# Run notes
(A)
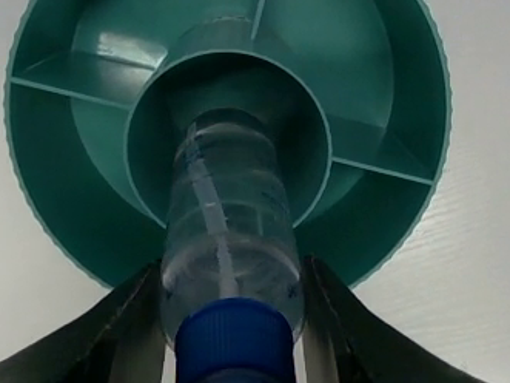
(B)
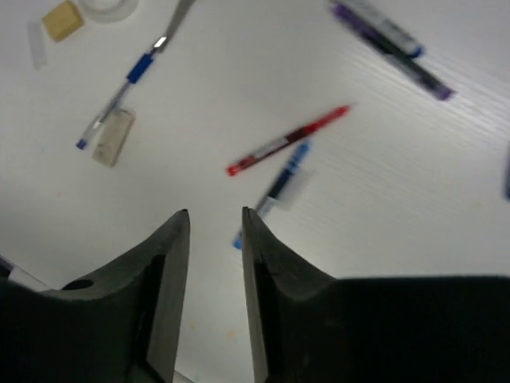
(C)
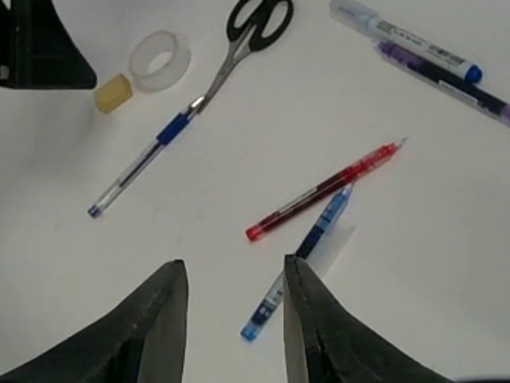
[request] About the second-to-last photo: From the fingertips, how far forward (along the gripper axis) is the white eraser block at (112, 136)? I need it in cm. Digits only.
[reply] 15.8
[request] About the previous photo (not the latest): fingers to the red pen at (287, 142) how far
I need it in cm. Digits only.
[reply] 16.7
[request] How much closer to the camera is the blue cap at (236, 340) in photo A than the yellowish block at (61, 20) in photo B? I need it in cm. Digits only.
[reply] 20.8
